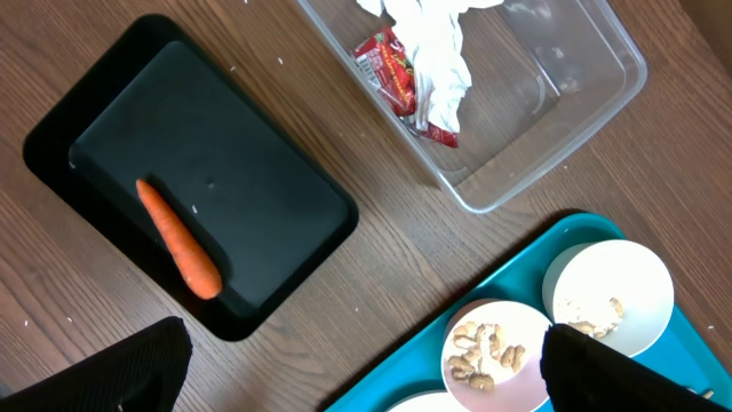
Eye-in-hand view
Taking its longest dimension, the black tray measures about 11.2 inches.
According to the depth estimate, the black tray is 14.5 inches from the camera.
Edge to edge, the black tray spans 7.8 inches.
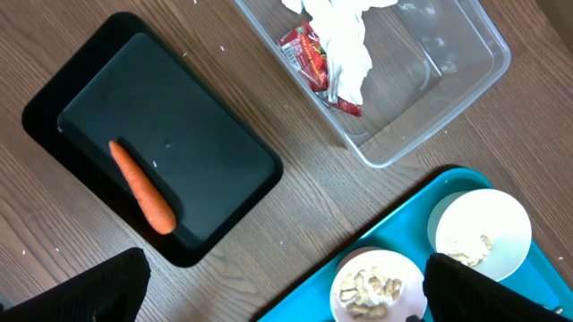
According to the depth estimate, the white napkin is 13.6 inches from the camera.
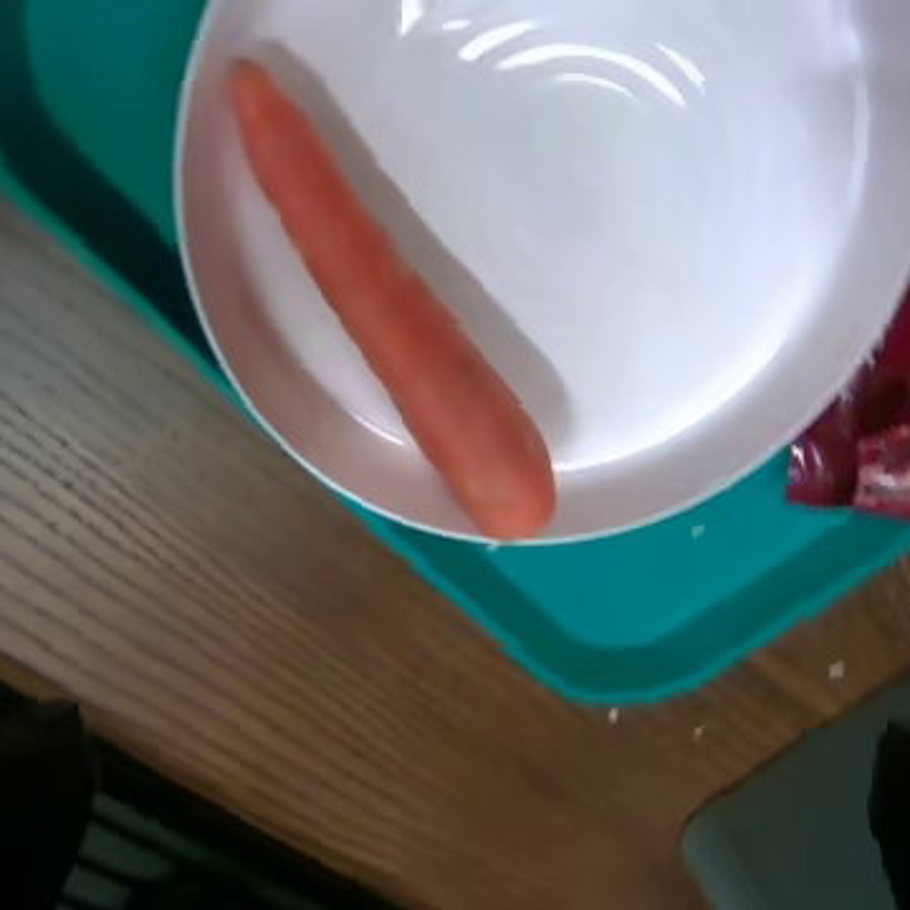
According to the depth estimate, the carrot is 8.1 inches from the camera.
